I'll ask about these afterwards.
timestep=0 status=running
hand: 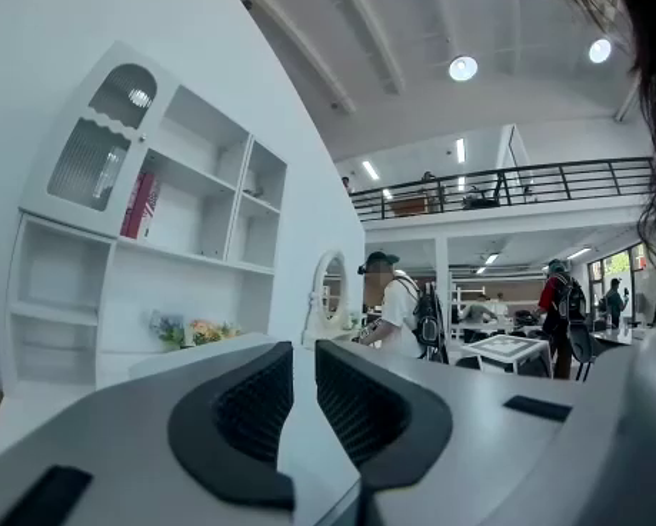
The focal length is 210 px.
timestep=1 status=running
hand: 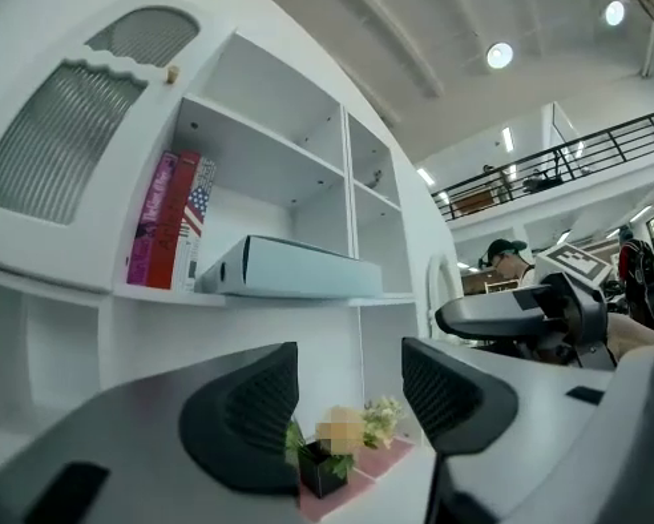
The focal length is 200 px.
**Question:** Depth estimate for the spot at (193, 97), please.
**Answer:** 0.25 m.

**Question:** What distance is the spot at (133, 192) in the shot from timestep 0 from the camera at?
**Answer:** 0.53 m.

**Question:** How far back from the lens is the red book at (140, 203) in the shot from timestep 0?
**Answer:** 0.56 m.

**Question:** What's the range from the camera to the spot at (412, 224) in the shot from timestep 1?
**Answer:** 1.36 m.

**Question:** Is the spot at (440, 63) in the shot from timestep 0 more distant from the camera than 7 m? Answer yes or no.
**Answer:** No.

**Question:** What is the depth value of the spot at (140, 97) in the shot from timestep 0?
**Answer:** 0.44 m.

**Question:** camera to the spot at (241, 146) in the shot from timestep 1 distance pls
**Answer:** 0.38 m.

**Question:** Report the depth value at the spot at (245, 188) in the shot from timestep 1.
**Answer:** 0.52 m.

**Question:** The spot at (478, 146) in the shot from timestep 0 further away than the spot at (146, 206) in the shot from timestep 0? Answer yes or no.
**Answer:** Yes.

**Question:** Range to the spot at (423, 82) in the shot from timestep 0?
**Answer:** 3.79 m.

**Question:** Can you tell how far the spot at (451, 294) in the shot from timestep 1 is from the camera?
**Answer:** 1.55 m.

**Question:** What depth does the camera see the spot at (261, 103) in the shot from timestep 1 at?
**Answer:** 0.54 m.

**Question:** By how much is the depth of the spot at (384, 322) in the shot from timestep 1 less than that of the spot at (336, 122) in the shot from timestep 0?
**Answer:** 4.36 m.

